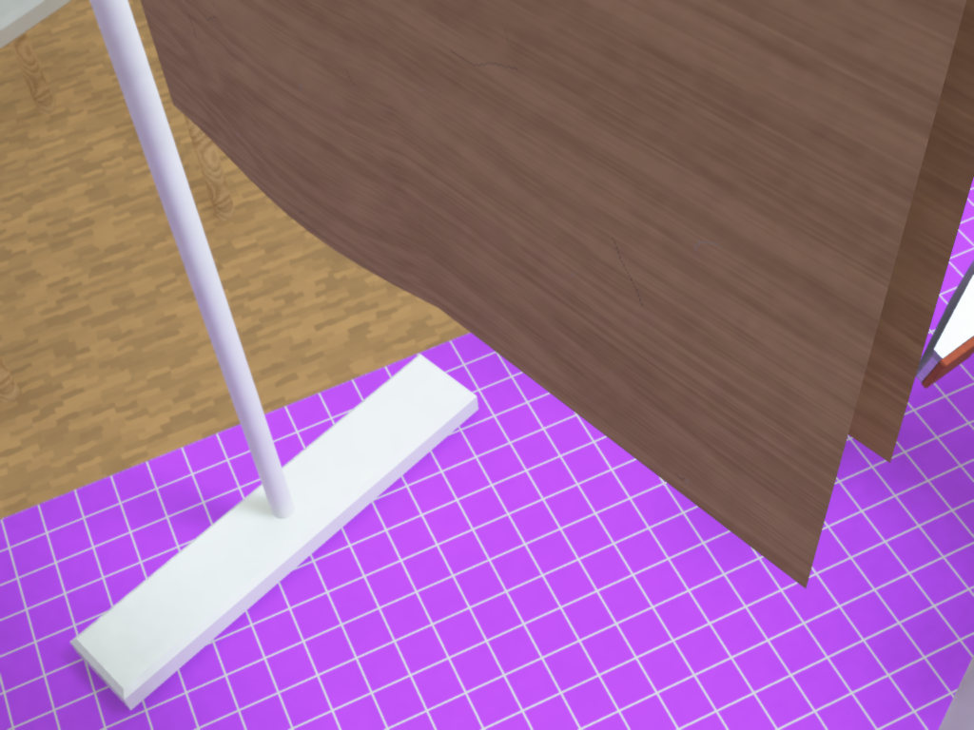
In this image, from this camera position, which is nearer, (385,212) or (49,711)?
(385,212)

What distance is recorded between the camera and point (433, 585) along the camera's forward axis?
1.515 feet

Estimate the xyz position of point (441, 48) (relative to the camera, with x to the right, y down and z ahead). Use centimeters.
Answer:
(-0.7, -4.6, 19.9)

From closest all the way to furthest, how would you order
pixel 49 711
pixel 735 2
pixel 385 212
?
pixel 735 2 → pixel 385 212 → pixel 49 711

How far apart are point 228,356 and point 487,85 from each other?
0.219 meters

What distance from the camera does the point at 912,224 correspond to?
6.89 inches

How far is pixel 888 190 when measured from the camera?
15.2 centimetres

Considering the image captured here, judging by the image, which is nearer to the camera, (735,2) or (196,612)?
(735,2)

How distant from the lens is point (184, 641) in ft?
1.451

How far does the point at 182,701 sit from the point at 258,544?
0.185ft

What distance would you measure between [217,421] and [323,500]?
3.959 ft

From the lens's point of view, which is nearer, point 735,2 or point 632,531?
point 735,2

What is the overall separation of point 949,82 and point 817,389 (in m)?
0.045

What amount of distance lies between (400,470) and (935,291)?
322 millimetres

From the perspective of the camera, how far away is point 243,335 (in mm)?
1730

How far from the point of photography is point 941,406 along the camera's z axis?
493 mm

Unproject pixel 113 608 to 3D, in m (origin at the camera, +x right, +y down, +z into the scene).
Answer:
(-0.123, 0.081, 0.451)

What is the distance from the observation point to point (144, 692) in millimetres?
439

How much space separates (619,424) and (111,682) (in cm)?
26.7

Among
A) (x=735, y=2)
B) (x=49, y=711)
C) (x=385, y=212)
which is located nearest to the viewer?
(x=735, y=2)

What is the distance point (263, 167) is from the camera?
269mm

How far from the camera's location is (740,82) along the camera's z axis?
15.8 cm

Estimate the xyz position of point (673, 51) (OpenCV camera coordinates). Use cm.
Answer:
(2.2, -3.8, 16.4)
